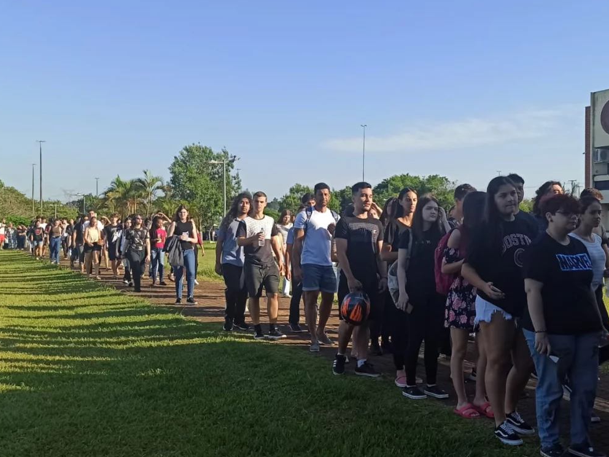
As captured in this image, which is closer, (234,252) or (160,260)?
(234,252)

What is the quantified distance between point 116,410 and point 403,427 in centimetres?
245

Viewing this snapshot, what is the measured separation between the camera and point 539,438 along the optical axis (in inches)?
175

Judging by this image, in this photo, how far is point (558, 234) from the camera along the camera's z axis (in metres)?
4.13

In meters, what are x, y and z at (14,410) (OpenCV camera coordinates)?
(-2.50, 1.56, 5.48)

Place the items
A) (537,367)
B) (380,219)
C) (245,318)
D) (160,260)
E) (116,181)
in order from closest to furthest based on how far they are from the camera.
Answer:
(537,367) < (380,219) < (245,318) < (160,260) < (116,181)

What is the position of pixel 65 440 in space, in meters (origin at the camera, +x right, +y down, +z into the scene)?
(-1.79, 1.59, 4.76)

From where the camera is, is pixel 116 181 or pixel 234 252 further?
pixel 116 181

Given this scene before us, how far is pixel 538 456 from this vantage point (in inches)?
166

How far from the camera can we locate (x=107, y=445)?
4.64 m

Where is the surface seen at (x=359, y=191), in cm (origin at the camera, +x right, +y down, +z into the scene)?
(59, -39, 679)

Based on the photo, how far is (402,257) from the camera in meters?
5.75

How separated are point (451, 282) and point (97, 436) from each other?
10.0 ft

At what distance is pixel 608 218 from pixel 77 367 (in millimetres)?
53336

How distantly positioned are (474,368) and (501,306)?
8.38ft

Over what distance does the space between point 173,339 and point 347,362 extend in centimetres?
272

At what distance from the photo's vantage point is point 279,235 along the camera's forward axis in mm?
9271

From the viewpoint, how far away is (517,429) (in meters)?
4.58

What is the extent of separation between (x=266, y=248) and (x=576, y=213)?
17.0ft

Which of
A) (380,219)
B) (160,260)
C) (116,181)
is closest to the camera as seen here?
(380,219)

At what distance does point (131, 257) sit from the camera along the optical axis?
47.9 ft

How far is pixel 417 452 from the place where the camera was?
4.32 meters

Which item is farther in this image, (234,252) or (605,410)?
(234,252)
